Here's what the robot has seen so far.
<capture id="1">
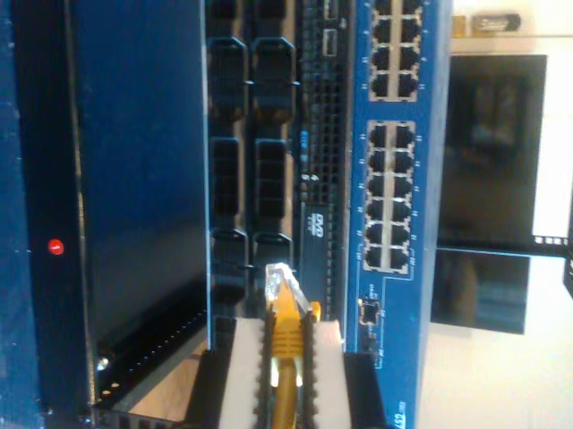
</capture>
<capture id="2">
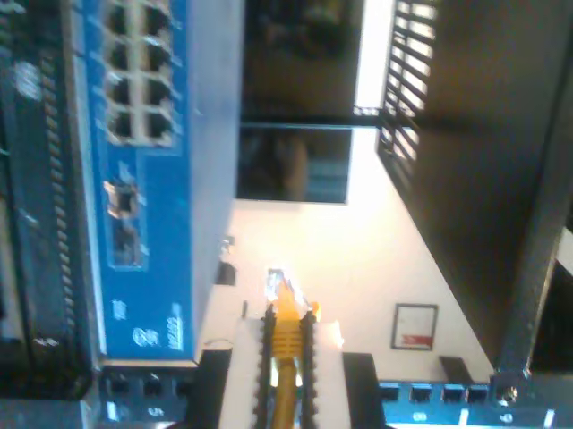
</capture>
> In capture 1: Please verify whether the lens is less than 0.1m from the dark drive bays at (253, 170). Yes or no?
no
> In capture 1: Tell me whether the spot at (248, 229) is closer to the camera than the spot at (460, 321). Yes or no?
yes
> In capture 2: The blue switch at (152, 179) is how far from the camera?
Roughly 0.24m from the viewpoint.
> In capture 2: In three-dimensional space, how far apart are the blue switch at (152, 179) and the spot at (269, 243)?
Just about 2.79m.
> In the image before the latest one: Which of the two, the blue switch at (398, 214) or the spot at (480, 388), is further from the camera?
That's the spot at (480, 388).
